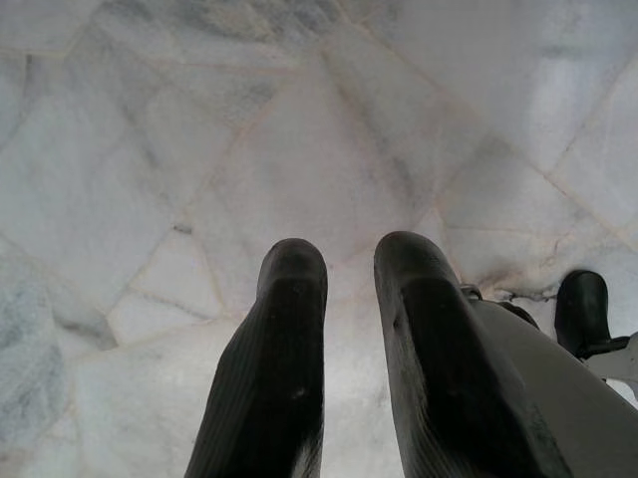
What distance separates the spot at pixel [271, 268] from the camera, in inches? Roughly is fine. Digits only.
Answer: 4
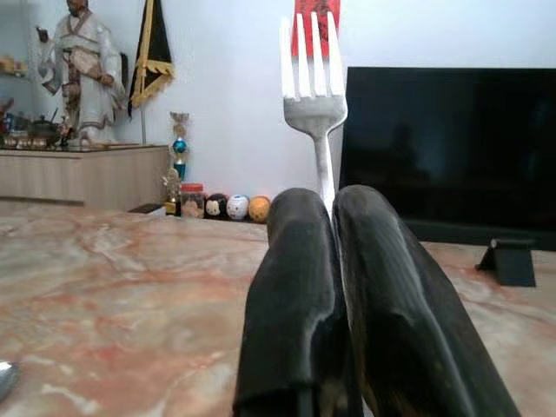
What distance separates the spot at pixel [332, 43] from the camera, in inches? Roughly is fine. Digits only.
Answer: 6
